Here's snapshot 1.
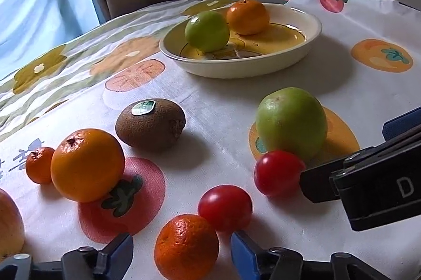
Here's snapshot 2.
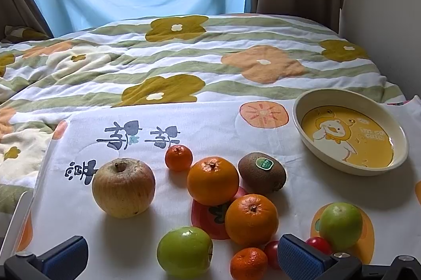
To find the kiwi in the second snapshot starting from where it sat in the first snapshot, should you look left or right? right
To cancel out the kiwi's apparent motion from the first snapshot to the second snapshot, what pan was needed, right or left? right
